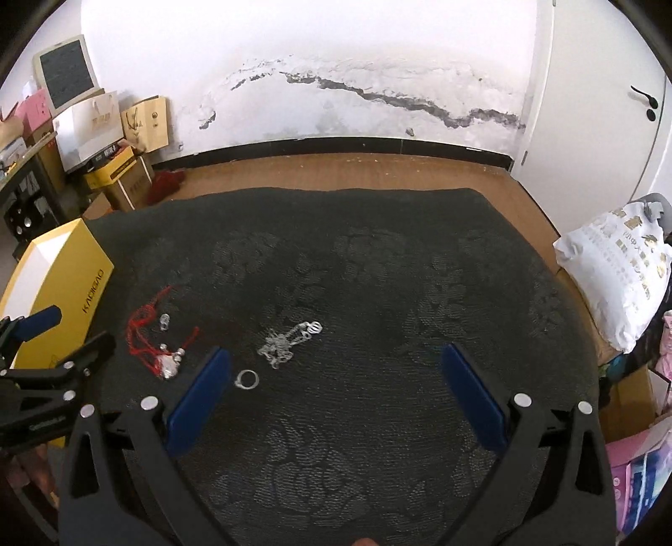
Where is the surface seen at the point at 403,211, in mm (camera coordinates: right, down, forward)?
(98, -95, 364)

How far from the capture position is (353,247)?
0.315 meters

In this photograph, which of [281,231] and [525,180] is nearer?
[281,231]

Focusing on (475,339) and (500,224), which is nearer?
(475,339)

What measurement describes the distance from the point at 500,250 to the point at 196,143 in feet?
5.646

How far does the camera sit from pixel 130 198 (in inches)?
42.27

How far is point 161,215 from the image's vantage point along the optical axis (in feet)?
1.242

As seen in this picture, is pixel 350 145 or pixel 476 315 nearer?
pixel 476 315

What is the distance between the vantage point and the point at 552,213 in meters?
1.041

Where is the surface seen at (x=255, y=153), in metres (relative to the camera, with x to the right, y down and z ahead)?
(-0.510, -0.754, 1.419)

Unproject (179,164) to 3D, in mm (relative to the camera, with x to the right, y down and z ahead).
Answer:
(-1080, -760, 1398)

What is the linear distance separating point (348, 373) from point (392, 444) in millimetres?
76

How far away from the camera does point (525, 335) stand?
9.05 inches

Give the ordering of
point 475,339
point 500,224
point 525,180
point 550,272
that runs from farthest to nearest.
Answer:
point 525,180 > point 500,224 > point 550,272 > point 475,339

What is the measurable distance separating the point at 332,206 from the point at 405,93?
4.115 feet

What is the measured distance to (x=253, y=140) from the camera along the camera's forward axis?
135.3 cm

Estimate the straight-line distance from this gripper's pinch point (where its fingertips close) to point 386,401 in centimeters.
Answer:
11.0

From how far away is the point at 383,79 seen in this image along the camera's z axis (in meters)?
1.081

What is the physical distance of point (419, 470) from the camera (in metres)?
0.159

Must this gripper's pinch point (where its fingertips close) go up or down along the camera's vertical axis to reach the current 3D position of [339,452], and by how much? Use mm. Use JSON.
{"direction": "down", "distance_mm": 107}

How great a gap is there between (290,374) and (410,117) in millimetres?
1514

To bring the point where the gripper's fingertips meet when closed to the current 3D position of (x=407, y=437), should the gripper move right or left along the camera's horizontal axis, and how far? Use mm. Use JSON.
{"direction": "right", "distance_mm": 57}

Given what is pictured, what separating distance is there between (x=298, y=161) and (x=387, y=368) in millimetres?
1412

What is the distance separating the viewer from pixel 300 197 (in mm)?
386

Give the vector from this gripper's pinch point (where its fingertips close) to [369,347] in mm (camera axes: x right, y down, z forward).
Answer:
(29, 31, 105)

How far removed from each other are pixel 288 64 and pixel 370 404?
149.8 cm

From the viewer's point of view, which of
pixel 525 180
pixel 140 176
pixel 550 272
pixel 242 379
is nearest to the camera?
pixel 242 379
